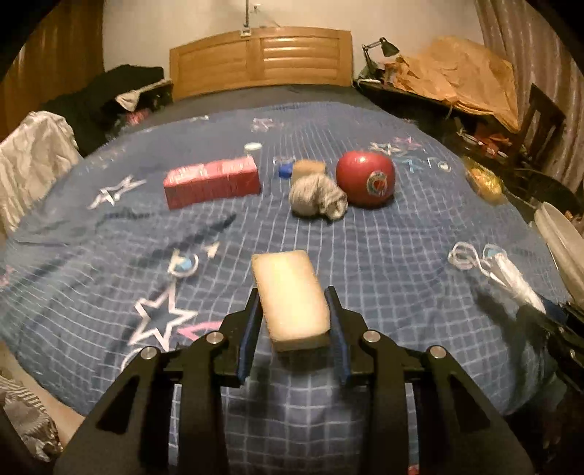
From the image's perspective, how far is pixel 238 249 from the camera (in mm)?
219

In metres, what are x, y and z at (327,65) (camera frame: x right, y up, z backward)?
(0.260, 1.389, -1.361)

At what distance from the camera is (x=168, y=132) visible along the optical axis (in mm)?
667

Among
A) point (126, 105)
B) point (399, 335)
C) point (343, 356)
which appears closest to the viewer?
point (343, 356)

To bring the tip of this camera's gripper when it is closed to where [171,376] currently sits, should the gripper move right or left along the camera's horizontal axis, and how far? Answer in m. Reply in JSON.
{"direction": "left", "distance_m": 0.044}

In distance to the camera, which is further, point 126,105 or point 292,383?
point 126,105

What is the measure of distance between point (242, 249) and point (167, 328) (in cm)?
10.7

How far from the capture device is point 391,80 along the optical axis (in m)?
1.259

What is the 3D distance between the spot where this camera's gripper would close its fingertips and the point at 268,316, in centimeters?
2.9

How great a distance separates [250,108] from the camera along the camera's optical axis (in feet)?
2.833

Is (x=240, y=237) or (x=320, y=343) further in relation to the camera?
(x=240, y=237)

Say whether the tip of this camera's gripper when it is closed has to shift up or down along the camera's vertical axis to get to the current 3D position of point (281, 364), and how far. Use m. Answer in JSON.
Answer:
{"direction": "down", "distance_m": 0.049}

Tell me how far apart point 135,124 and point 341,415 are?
1.726 meters

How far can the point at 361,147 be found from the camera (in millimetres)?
433

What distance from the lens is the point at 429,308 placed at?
0.523ft

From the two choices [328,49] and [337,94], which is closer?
[337,94]

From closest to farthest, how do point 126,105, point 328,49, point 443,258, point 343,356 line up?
point 343,356
point 443,258
point 126,105
point 328,49

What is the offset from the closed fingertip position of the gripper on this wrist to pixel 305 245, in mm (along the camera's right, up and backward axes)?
(11, 30, -95)

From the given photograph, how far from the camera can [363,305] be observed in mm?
169

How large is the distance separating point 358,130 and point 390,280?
479mm

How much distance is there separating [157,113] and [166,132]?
831 mm

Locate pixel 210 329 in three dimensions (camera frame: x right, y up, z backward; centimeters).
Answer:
(-6.4, -6.7, -15.3)

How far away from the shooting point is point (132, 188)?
343mm

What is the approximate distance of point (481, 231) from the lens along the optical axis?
0.219m

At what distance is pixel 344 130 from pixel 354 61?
4.939 feet

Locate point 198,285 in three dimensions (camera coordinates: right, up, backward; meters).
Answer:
(-0.086, -0.040, -0.185)

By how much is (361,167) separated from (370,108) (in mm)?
919
